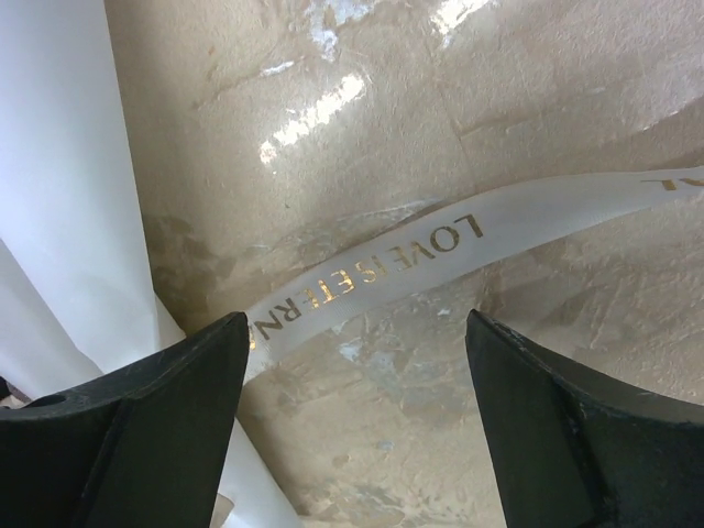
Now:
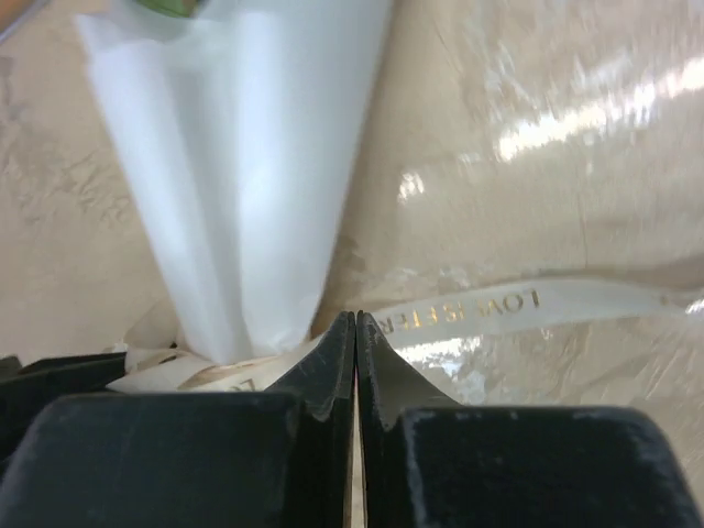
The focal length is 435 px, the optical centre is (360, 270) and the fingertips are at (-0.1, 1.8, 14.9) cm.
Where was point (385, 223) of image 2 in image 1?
[208, 189]
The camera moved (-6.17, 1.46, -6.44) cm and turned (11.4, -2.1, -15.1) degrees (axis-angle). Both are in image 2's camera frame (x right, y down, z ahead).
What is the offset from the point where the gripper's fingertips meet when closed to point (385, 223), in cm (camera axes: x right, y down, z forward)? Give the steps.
Match in image 1: (208, 189)
Lens distortion: small
Corrected for the turn = (208, 189) rotated by (-11.4, 2.1, 15.1) degrees = (243, 243)
Parallax in x = 243 - 385 = -142 px
Pixels from centre = 243 - 360 = -117 px
Depth = (focal length * move right - pixels from centre * move ahead) / parallax = (435 * (-6.17) - (-117) * (-6.44)) / (-142) = (-2683.95 - 753.48) / (-142) = -3437.43 / (-142) = 24.2 cm
Right of the camera = (x - centre x) * depth / focal length = (385 - 360) * 24.2 / 435 = 1.4 cm
Down from the camera = (y - centre y) * depth / focal length = (223 - 270) * 24.2 / 435 = -2.6 cm
Offset = (right, down, depth) - fingertips = (1.4, -2.6, 24.2) - (-0.1, 1.8, 14.9) = (1.5, -4.4, 9.3) cm
If I closed now, would that point be between the fingertips? no
